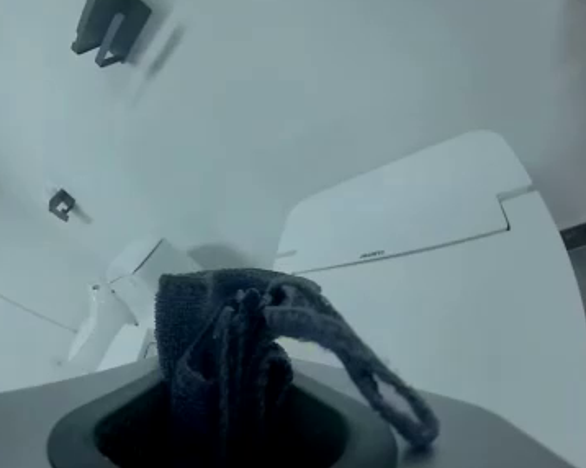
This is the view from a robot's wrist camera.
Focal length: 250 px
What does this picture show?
A dark, bunched-up cloth with a loop hangs over a dark opening in front of a white toilet, with small fittings on the pale wall behind.
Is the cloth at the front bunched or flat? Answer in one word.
Bunched
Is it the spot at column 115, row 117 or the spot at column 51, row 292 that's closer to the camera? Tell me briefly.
Going with the spot at column 115, row 117.
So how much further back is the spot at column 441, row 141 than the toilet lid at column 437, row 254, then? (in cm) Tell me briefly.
Around 19.3cm, I think.
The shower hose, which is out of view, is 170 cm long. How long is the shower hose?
The shower hose is 170 cm long.
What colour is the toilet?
White
